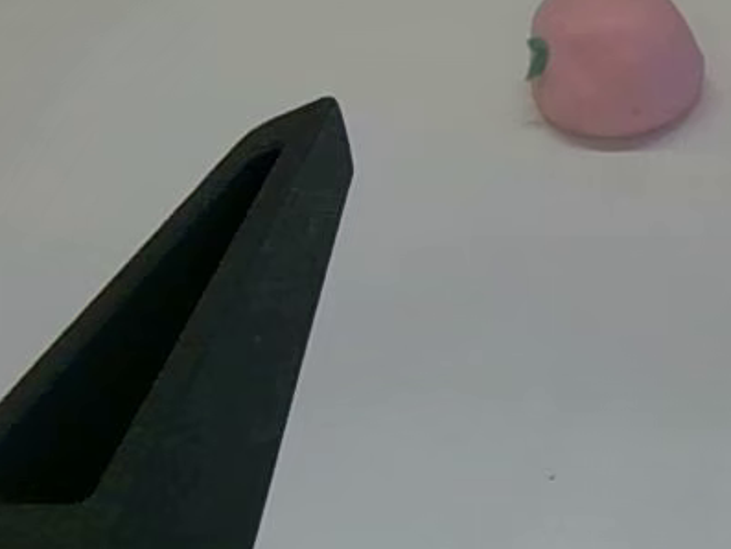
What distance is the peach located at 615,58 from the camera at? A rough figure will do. roughly 41 cm
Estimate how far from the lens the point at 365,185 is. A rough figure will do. roughly 43 cm
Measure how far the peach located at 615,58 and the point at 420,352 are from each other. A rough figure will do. roughly 13 cm
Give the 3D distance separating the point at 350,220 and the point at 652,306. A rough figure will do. roughly 11 cm
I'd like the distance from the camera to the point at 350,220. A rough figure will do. roughly 41 cm
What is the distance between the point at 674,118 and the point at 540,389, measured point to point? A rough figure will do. roughly 13 cm
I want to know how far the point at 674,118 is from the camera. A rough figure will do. roughly 43 cm
